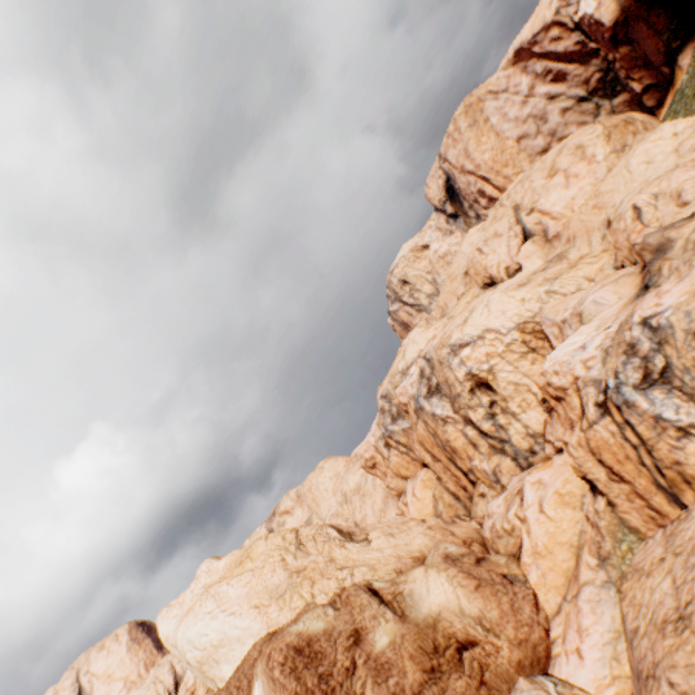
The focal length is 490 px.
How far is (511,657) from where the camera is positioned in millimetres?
24634

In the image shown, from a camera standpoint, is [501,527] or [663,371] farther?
[501,527]

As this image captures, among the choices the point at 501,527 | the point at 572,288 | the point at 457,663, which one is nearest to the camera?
the point at 457,663

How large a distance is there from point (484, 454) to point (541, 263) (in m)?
22.2

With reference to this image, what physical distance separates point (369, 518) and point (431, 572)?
42.5 meters

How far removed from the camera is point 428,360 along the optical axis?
48.3 m

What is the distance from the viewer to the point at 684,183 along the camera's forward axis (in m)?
30.6

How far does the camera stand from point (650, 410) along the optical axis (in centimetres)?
2026

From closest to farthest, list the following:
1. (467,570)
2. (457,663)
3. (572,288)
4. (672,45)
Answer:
(457,663) < (467,570) < (572,288) < (672,45)

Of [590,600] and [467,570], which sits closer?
[590,600]

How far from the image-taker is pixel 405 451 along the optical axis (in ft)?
204

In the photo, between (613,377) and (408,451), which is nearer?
(613,377)

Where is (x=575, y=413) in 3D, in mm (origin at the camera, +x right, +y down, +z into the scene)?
(11257, 3298, 25968)

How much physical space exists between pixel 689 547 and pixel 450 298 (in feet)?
215

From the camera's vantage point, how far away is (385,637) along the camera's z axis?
24172mm

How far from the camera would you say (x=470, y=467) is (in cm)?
4526

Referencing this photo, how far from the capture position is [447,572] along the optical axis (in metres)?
27.6

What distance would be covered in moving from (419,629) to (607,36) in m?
61.3

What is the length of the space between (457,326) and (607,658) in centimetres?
2737

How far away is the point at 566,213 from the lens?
51.6 m

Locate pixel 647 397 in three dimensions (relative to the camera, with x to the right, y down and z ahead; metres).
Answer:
(11.57, 1.97, 20.50)

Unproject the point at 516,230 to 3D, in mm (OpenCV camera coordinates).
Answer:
(17946, -12545, 55437)

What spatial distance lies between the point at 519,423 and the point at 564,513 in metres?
13.0
